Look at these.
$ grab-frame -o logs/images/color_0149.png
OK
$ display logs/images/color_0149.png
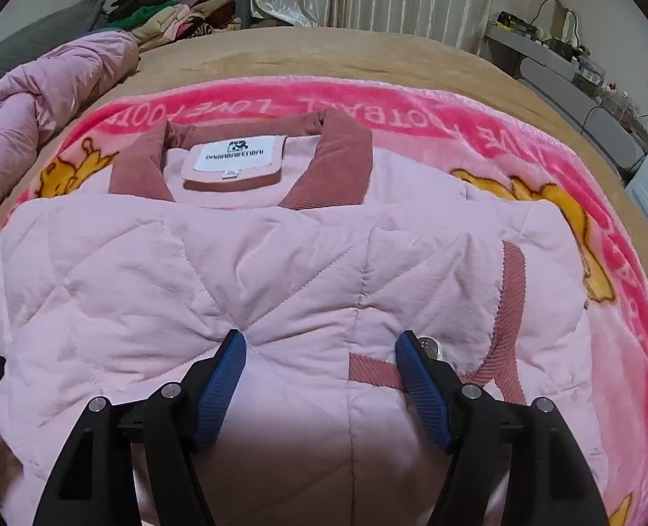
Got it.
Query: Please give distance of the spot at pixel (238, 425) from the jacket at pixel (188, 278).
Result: Roughly 0.064 m in a straight line.
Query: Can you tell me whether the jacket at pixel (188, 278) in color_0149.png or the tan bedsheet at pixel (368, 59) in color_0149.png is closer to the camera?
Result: Pretty sure it's the jacket.
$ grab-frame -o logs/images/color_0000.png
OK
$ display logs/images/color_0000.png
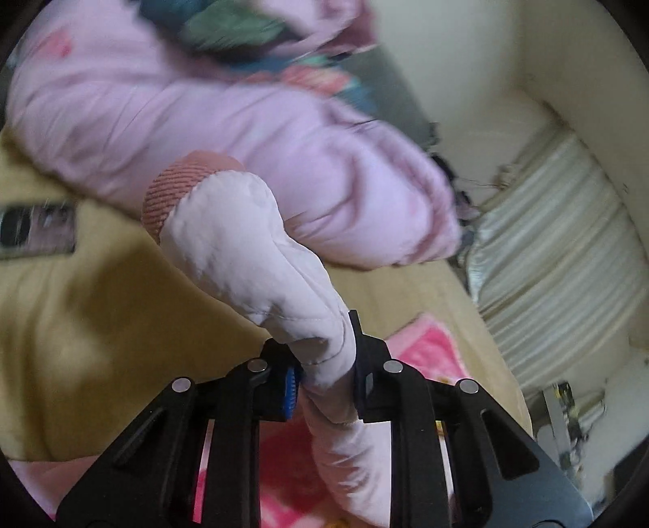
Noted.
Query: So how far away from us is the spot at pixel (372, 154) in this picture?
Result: 0.424 m, roughly.
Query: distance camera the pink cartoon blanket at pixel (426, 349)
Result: It's roughly 0.527 m from the lens.
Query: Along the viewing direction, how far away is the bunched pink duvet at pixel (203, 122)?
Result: 0.218 m.
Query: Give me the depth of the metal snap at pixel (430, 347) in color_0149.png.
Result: That's 0.096 m.
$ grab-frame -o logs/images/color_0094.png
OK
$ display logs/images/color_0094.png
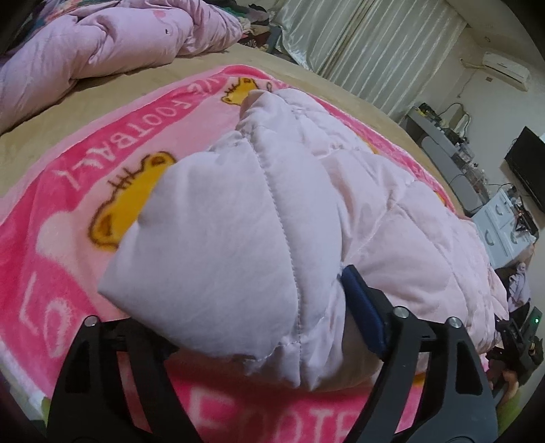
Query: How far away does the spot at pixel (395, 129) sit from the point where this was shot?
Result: Depth: 1.120 m.
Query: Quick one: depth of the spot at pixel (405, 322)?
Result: That's 0.065 m.
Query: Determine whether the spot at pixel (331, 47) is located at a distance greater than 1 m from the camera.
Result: Yes.
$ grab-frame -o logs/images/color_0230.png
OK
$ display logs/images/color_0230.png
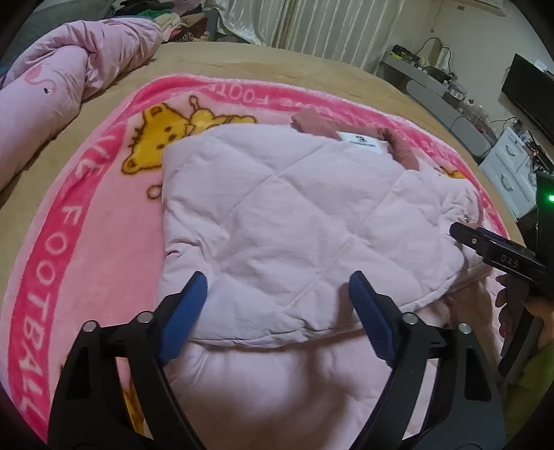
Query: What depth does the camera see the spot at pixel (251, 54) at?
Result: Close to 0.764 m.
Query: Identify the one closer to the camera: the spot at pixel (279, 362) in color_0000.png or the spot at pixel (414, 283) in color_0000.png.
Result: The spot at pixel (279, 362) in color_0000.png, I think.
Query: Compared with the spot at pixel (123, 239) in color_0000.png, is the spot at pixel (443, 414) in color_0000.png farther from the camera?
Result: No.
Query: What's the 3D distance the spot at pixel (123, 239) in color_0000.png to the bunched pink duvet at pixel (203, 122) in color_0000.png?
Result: Around 0.158 m, point to point.
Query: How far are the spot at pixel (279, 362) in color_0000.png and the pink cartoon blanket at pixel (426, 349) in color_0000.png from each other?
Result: Best guess: 0.540 m.
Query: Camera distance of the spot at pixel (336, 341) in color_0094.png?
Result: Maybe 0.080 m.
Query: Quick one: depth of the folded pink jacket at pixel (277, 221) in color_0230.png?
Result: 0.133 m or so.
